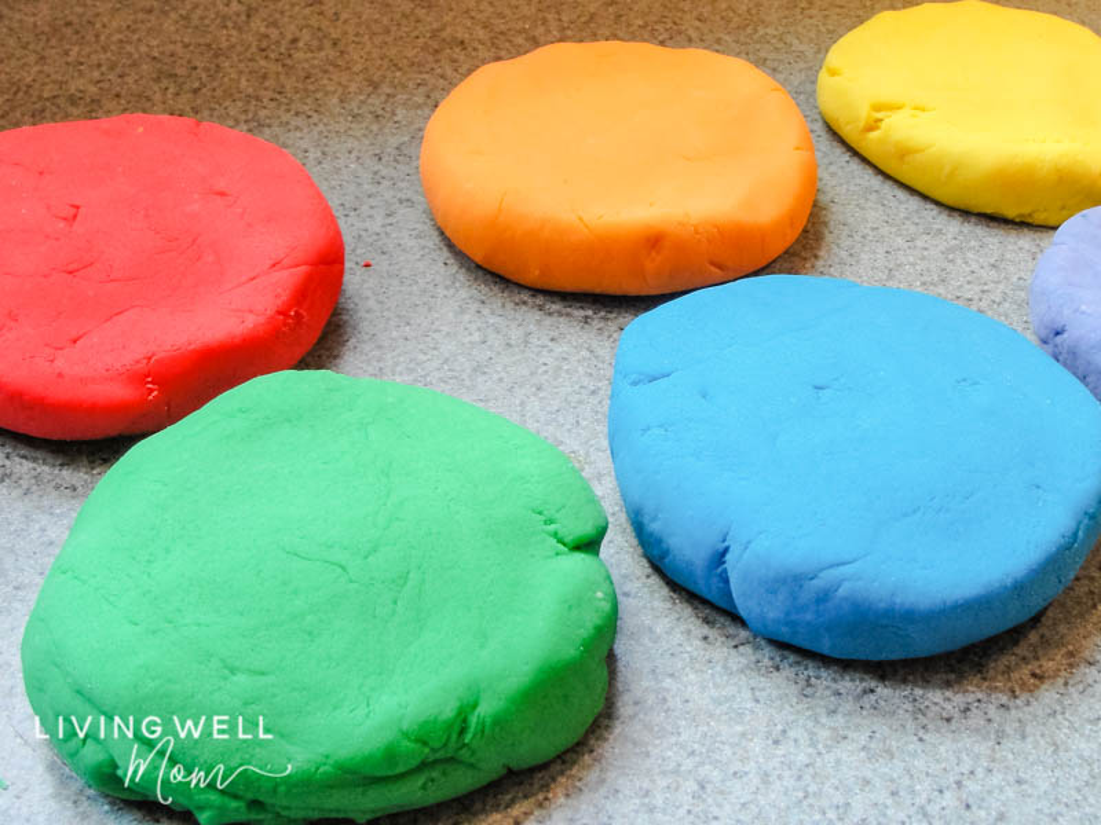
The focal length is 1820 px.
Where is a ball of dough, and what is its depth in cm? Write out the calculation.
Pixel: (620, 167)
Edges: (421, 164), (815, 172)
Size in pixels = √((815 − 421)² + (172 − 164)²) = 394 px
True size ≈ 11.0 cm
Distance = focal length × true size / size in pixels = 1820 × 11.0 / 394 = 50.8 cm
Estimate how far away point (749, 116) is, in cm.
52.9
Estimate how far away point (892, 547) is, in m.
0.400
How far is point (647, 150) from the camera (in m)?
0.515
